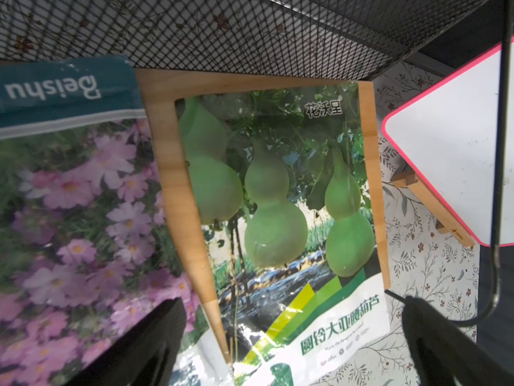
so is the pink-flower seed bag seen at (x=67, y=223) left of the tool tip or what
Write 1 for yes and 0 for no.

1

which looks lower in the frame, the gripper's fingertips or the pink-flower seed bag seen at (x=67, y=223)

In the frame, the gripper's fingertips appear lower than the pink-flower seed bag seen at (x=67, y=223).

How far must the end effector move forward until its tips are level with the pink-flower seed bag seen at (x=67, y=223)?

The pink-flower seed bag seen at (x=67, y=223): 0.5in.

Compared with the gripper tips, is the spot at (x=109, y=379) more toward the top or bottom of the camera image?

The spot at (x=109, y=379) is closer to the bottom edge than the gripper tips.

